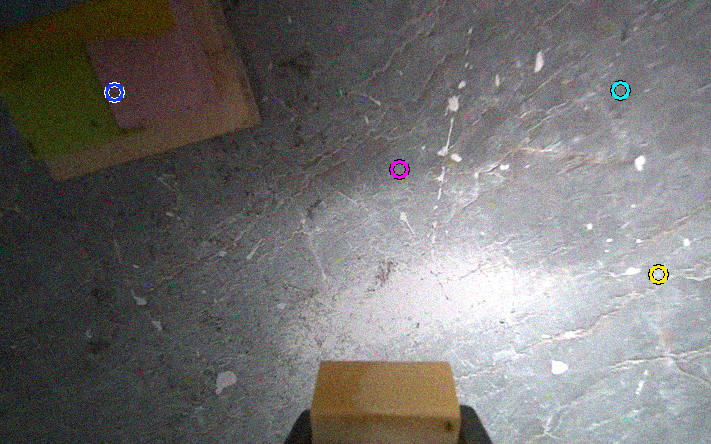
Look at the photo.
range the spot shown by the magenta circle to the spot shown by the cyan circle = 9.5 centimeters
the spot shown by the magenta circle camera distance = 16.0 centimeters
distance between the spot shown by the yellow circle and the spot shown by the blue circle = 22.9 centimeters
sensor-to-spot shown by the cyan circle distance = 14.9 centimeters
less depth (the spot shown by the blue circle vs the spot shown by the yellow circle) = The spot shown by the blue circle
